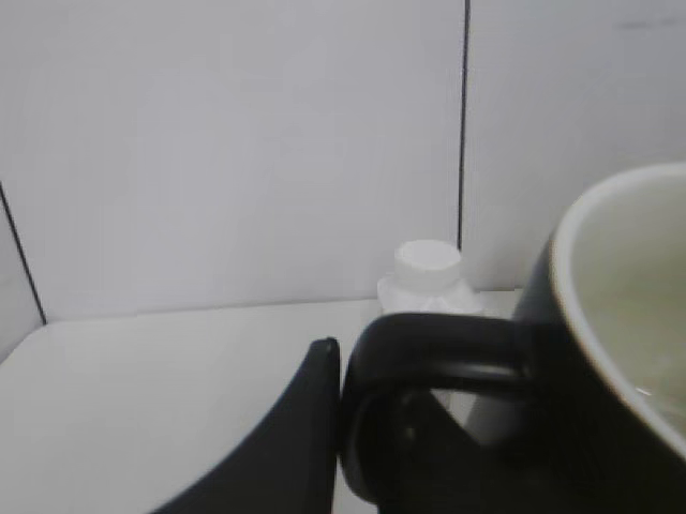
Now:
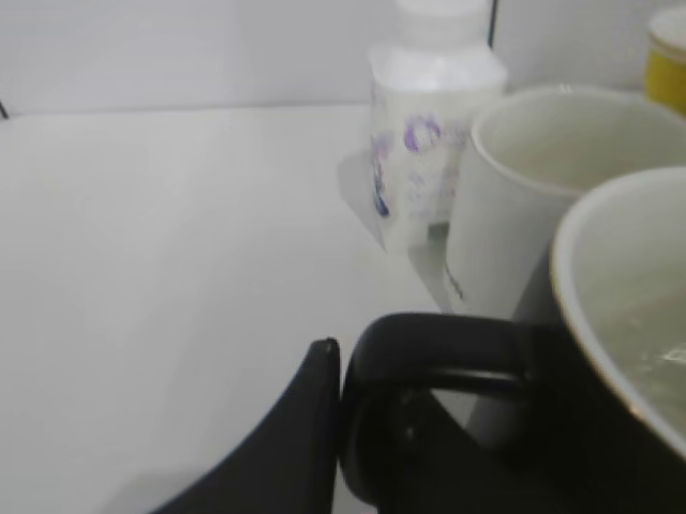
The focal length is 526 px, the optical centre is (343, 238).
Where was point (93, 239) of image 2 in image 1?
[141, 441]
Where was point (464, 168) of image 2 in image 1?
hidden
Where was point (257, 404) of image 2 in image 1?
out of view
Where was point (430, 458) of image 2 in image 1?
on the gripper
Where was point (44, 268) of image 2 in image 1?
[101, 472]
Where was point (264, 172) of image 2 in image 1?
[282, 368]
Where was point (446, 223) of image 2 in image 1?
hidden
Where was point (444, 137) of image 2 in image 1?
hidden
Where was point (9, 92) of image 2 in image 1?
[50, 299]
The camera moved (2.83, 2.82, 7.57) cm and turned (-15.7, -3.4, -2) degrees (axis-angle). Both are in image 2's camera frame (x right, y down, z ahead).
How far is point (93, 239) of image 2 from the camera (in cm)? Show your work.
Same point in image 1: (141, 441)
Lens distortion: small
With the camera's turn undone = (141, 441) rotated by (15.7, 3.4, 2) degrees = (183, 279)
Disparity in x = 183 - 93 = 90 px
Pixels from centre = 183 - 343 = -160 px
Depth = (focal length * move right - pixels from centre * move ahead) / disparity = (526 * 2.83 - (-160) * 7.57) / 90 = (1488.58 - (-1211.2)) / 90 = 2699.78 / 90 = 30.0 cm
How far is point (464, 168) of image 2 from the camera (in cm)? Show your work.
Same point in image 1: hidden, so can't triangulate
Depth by eye: about 20.5 cm
